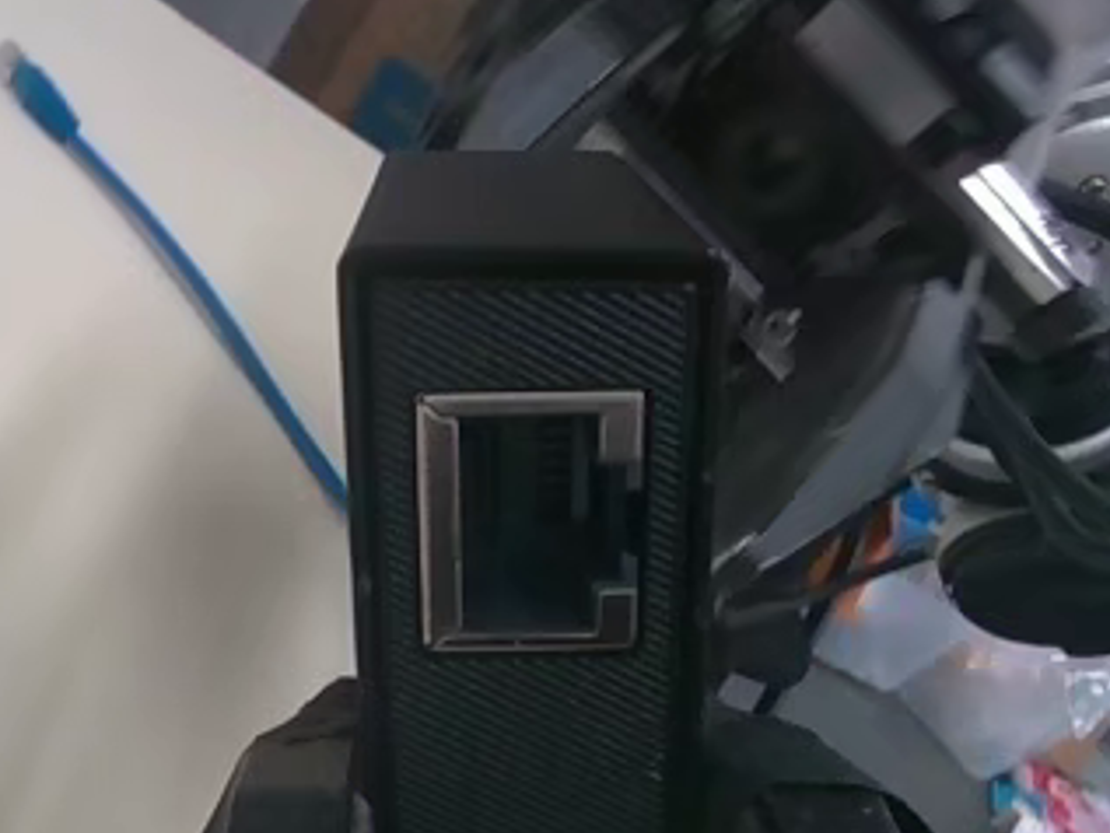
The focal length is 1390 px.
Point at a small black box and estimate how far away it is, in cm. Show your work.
Pixel: (530, 306)
Endpoints: (358, 645), (702, 645)
Size in pixels = 702 − 358 = 344 px
True size ≈ 2.0 cm
Depth = focal length × true size / size in pixels = 1390 × 2.0 / 344 = 8.1 cm
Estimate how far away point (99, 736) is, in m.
0.266
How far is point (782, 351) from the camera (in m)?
0.156
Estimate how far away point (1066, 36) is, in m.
0.147
